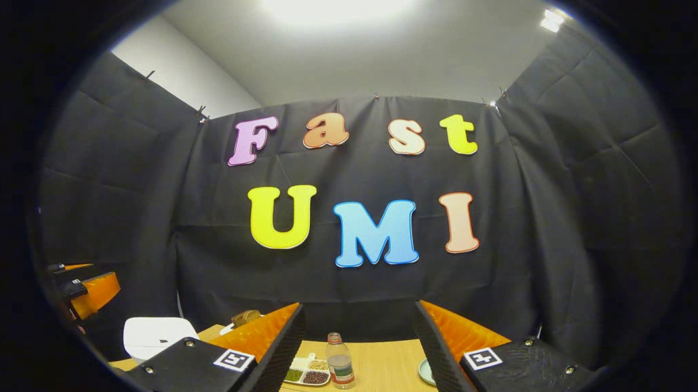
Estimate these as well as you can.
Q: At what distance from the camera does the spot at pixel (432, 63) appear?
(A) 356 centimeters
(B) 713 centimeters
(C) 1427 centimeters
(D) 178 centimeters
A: (D)
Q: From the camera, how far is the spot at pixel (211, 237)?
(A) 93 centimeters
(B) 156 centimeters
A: (A)
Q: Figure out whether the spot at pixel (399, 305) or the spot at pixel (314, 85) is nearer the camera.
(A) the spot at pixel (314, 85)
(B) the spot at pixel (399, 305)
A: (B)
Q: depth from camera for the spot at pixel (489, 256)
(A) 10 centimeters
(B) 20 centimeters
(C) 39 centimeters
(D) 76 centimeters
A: (D)
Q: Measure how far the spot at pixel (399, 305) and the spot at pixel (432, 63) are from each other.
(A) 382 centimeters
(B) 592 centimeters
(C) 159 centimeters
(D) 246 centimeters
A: (D)
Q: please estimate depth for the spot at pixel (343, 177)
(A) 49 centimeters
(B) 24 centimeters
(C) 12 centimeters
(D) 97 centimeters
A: (D)
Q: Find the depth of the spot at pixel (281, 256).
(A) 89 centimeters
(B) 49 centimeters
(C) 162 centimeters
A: (A)
